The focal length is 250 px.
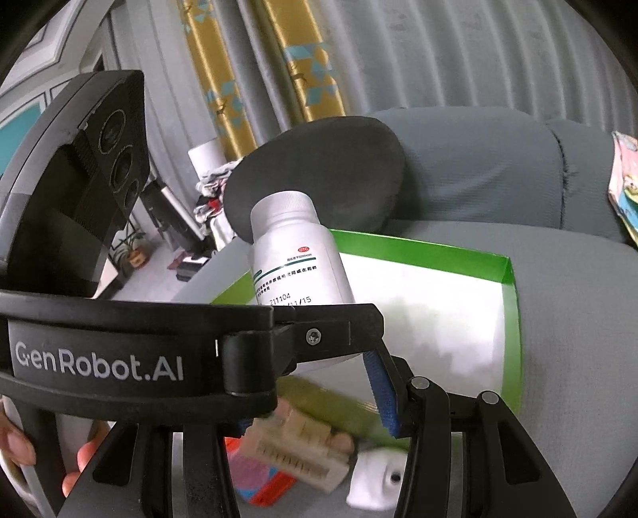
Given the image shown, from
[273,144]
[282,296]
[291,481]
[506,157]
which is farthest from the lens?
[273,144]

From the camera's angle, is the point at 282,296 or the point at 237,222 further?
the point at 237,222

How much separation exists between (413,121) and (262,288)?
1.669ft

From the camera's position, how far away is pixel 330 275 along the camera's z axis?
104 millimetres

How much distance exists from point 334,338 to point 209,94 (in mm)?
1327

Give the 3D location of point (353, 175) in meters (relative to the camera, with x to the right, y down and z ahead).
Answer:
(0.055, -0.148, 0.360)

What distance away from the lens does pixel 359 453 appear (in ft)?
0.530

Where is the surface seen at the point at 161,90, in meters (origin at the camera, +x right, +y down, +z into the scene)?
(-0.933, -1.079, 0.938)

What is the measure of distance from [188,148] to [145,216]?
49.51 inches

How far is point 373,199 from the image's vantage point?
33.3 cm

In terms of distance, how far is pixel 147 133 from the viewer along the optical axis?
1.173 meters

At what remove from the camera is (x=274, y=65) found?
709 millimetres

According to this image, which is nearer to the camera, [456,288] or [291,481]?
[291,481]

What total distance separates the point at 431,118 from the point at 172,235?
53.47 inches

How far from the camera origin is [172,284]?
141.1 cm

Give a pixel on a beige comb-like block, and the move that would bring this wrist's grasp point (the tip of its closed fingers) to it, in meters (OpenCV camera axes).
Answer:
[303, 450], offset (-0.012, 0.103, 0.025)

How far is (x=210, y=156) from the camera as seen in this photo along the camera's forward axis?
3.186ft

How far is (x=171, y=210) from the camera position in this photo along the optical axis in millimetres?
1131
